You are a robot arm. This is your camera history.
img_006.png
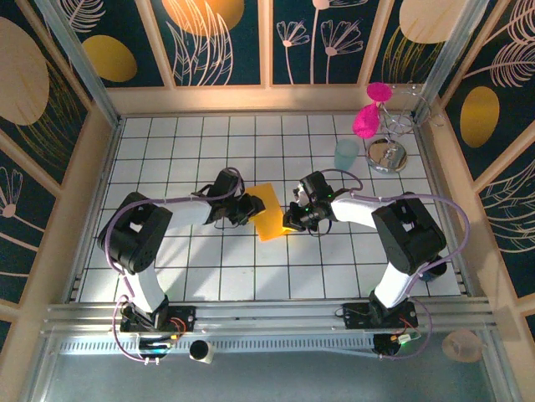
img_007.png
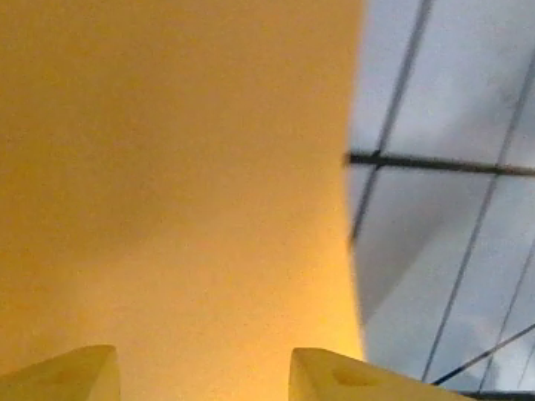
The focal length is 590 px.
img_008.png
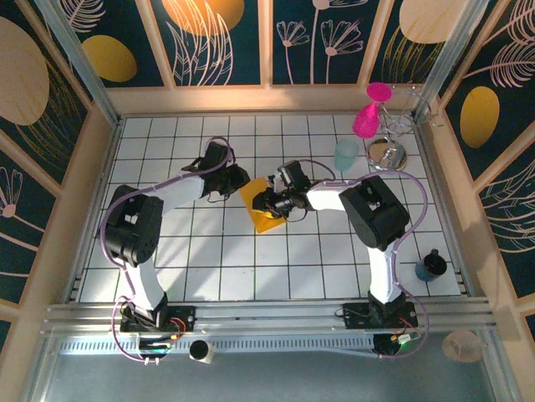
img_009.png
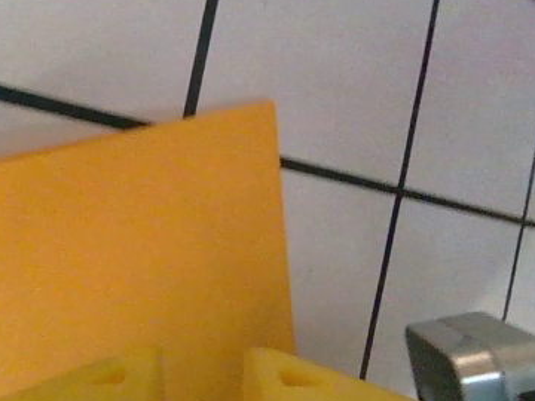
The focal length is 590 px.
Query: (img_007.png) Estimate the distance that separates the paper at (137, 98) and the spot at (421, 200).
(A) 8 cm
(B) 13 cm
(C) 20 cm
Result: (B) 13 cm
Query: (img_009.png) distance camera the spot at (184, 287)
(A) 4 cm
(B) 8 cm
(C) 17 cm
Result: (C) 17 cm
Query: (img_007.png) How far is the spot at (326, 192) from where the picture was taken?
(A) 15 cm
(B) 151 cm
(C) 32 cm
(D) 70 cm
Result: (A) 15 cm
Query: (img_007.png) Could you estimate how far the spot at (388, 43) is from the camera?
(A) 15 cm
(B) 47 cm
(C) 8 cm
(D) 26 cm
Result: (A) 15 cm
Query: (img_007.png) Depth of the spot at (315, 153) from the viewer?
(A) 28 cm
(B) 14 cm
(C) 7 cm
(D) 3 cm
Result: (B) 14 cm
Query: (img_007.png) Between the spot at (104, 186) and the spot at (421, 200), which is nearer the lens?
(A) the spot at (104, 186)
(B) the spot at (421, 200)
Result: (A) the spot at (104, 186)
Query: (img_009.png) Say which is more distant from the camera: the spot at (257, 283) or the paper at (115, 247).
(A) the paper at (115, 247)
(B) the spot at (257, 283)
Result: (B) the spot at (257, 283)
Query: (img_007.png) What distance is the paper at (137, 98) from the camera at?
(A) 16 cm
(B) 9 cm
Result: (B) 9 cm
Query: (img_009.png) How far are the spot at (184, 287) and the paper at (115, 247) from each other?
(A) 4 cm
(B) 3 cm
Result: (B) 3 cm
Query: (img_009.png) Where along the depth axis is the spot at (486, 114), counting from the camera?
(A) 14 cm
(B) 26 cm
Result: (B) 26 cm
